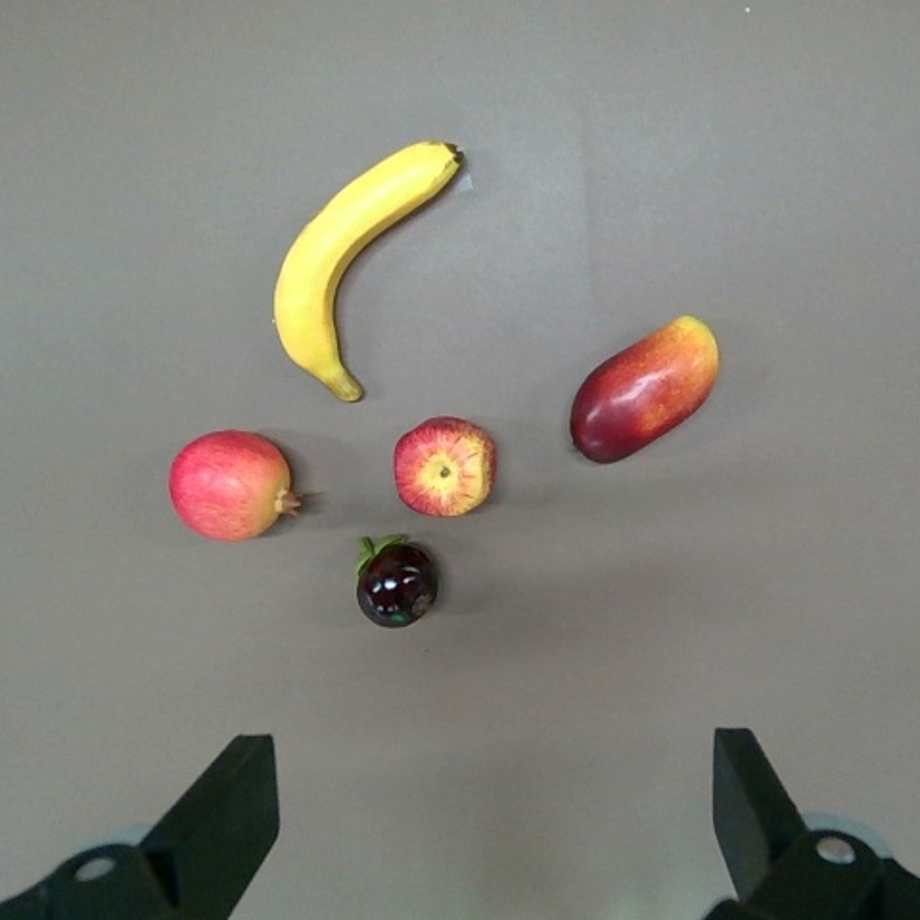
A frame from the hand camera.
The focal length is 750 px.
[request] Suppose the banana at x=418, y=171 stays put and the red-and-yellow mango-like fruit at x=652, y=384 is blown away from it. Would the red-and-yellow mango-like fruit at x=652, y=384 drift to the right in the photo?
[reply] Yes
[request] In a mirrored copy of this image, which would be further right, the banana at x=418, y=171 or the red-and-yellow mango-like fruit at x=652, y=384?
[reply] The banana
[request] In pixel coordinates with the origin at the top-left and y increasing downward, which has the larger y value: the red-and-yellow mango-like fruit at x=652, y=384 or the small dark fruit at x=397, y=575?
[reply] The small dark fruit
[request] If you had to nudge the small dark fruit at x=397, y=575 out of the gripper's reach, which direction, right or left, in the camera frame would you nudge it?
[reply] Left
